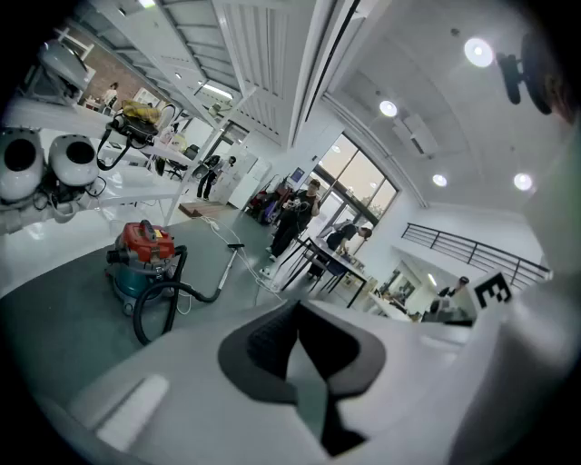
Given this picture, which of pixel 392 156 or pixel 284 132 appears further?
pixel 392 156

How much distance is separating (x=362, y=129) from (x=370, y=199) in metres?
2.800

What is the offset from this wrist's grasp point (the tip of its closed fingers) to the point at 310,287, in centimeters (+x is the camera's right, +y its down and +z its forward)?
(26.3, 93.9, 221.7)

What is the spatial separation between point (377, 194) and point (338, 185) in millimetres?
1909

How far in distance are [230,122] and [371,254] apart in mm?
7736

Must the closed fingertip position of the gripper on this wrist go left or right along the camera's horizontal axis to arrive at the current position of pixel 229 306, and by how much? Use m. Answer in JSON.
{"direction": "left", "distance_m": 0.539}

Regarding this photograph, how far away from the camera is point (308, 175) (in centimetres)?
453.1

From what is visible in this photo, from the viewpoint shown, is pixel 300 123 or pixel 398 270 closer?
pixel 300 123

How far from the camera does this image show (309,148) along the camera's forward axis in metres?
4.354

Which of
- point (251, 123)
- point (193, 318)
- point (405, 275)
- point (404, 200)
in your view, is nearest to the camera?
point (193, 318)

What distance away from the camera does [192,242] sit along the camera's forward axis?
1.304 meters

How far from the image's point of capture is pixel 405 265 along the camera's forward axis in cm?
575.8

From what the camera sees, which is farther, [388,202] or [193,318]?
[388,202]

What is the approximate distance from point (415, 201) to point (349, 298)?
5.775 meters

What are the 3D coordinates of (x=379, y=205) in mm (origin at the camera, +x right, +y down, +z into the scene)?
(3672, -1142, 5376)

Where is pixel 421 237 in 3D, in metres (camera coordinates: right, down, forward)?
(5.179, 0.232, 4.406)

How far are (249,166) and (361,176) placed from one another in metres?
4.330

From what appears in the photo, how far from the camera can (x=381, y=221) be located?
5263 millimetres

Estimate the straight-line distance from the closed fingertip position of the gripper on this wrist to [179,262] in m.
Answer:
0.880

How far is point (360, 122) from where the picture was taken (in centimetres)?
381.4

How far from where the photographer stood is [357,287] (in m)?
4.438

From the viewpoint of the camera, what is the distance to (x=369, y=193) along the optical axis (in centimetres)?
523.5

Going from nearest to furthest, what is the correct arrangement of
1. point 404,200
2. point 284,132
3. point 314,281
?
point 314,281
point 284,132
point 404,200

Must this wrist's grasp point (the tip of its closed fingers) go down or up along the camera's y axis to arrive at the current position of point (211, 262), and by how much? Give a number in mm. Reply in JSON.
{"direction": "down", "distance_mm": 259}

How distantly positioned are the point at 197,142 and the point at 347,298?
698.9 centimetres

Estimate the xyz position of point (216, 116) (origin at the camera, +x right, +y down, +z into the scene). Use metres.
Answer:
(-2.924, -4.311, 3.796)

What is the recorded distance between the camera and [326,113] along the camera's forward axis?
415.4cm
